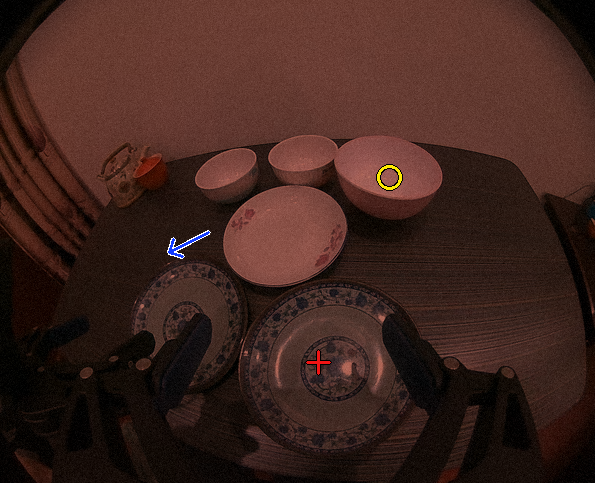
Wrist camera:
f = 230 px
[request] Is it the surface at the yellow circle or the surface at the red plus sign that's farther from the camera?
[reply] the surface at the yellow circle
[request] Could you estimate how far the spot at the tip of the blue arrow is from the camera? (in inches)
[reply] 13.7 inches
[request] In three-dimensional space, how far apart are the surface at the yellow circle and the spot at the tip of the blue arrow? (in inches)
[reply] 14.9 inches
